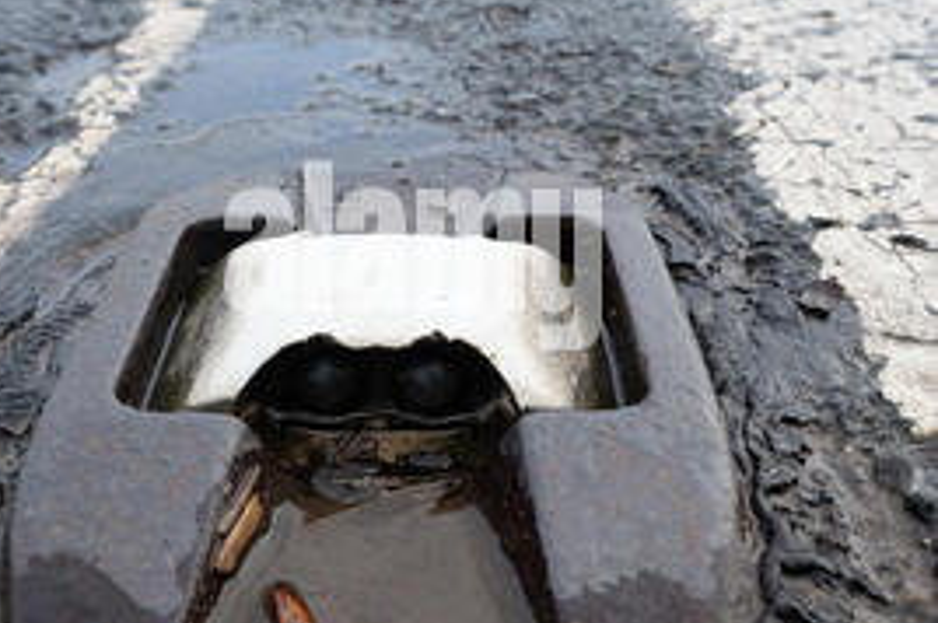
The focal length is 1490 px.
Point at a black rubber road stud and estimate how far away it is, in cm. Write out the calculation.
Location: (379, 551)
Opposite edges: (15, 565), (750, 544)
Span in the image = sqrt((750 - 15)^2 + (565 - 544)^2) = 735 px
Physical span: about 16.2 cm
Distance from the camera = focal length * physical span / span in the image = 1490 * 16.2 / 735 = 32.8 cm
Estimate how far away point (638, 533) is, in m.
0.326
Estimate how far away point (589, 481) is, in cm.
33.8
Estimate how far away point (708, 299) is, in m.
0.455
